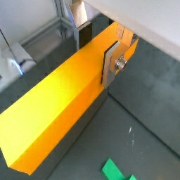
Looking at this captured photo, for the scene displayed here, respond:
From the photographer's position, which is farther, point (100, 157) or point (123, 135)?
point (123, 135)

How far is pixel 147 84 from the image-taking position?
1.155ft

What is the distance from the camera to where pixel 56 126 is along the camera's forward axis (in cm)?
10.8

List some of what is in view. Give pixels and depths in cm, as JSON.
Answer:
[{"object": "green block", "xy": [116, 172], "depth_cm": 27.3}, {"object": "dark floor", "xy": [151, 105], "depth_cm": 35.6}]

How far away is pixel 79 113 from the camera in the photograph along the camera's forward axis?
13.6 cm

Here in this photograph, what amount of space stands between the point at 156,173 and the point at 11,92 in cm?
41.3

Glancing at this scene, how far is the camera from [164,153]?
0.331m

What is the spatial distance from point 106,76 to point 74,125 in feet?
0.802

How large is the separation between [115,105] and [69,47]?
0.227m

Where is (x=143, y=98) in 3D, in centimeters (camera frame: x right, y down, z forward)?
(18.5, 1.8, 36.7)

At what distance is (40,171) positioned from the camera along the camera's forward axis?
0.959 feet

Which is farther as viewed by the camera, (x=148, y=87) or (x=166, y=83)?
(x=148, y=87)

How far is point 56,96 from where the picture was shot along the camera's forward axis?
0.110 meters

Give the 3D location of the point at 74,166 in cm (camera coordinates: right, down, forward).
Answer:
(-3.8, 16.6, 32.2)

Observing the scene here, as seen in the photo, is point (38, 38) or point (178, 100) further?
point (38, 38)

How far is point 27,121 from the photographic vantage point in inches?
3.85

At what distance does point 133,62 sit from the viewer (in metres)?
0.352

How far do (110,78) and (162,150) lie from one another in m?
0.324
